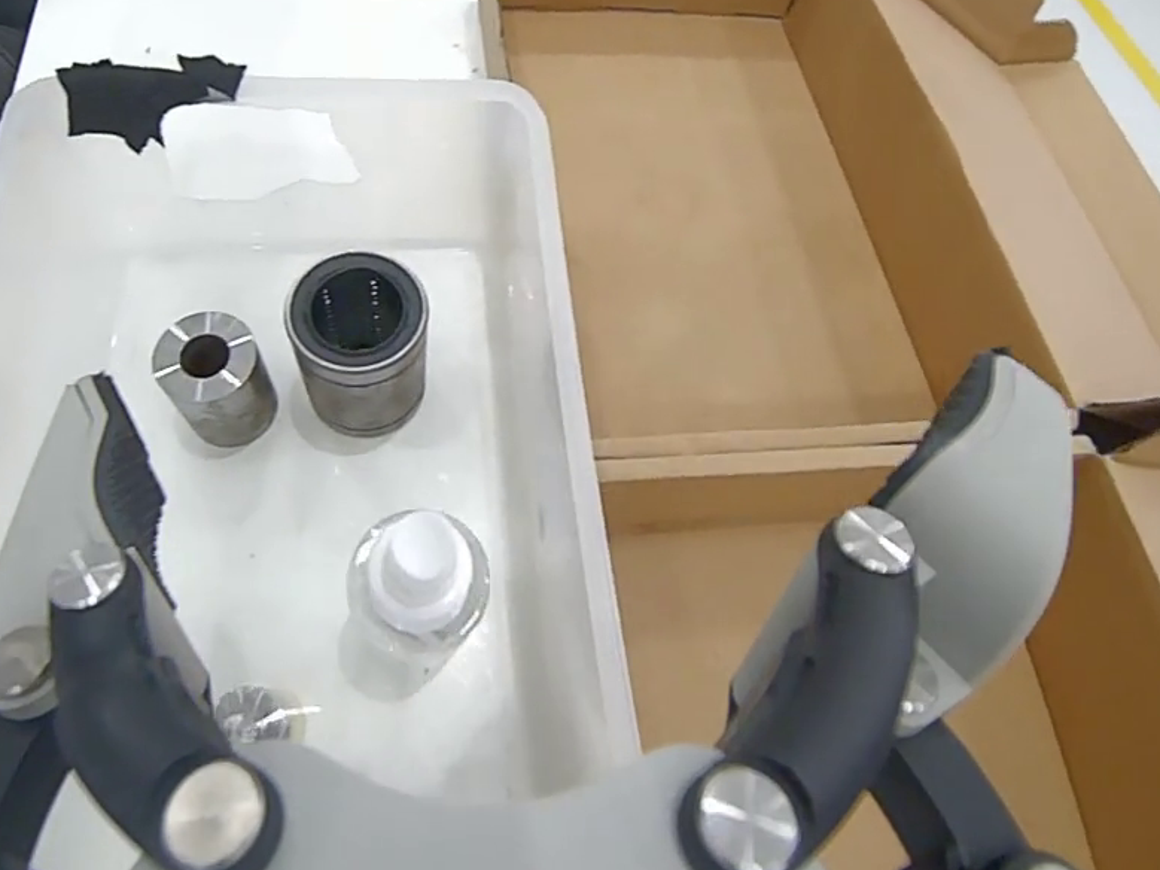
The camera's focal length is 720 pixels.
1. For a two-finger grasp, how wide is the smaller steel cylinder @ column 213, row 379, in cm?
3.7 cm
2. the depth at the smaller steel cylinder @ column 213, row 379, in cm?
26.4 cm
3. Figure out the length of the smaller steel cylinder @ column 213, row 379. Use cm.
5.9 cm
